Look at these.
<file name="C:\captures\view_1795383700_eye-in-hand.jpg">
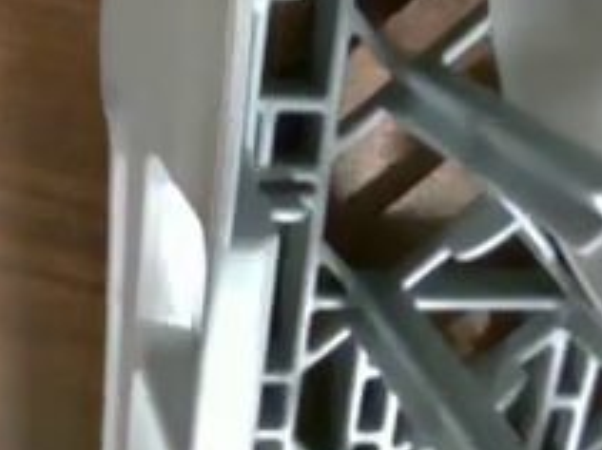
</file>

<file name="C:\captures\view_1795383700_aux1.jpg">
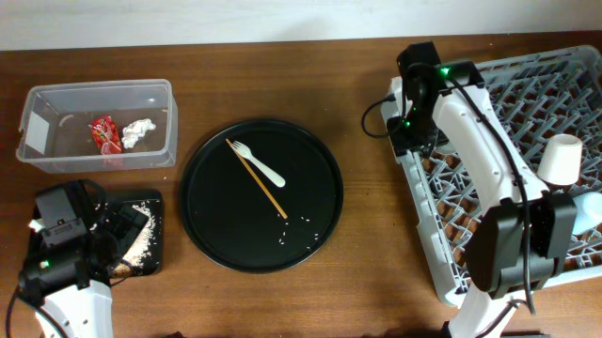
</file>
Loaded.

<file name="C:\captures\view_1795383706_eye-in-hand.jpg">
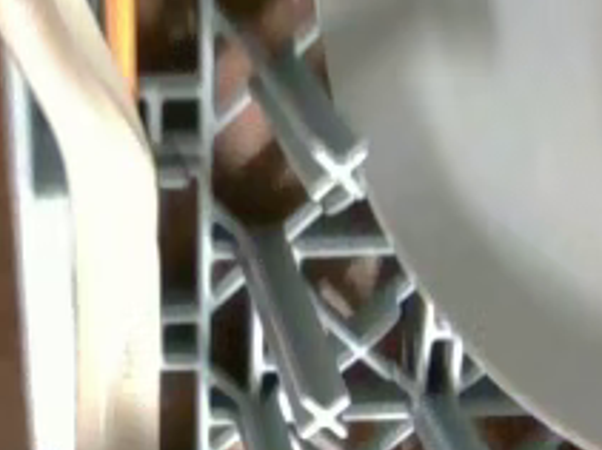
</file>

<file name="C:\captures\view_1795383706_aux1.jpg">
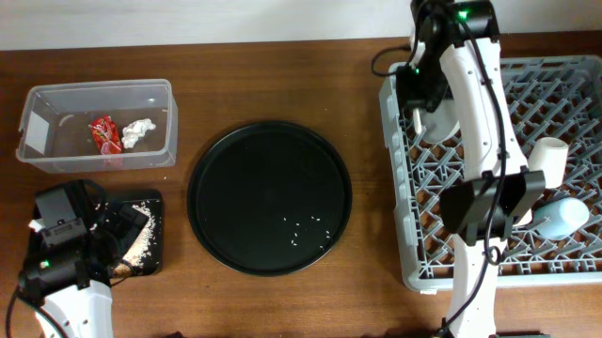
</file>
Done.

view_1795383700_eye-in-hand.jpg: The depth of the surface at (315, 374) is 236 mm.
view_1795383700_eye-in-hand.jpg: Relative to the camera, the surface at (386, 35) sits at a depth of 211 mm.
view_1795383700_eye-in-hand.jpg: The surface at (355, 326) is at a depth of 227 mm.
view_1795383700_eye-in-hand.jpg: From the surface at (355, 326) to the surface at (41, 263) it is 76 mm.
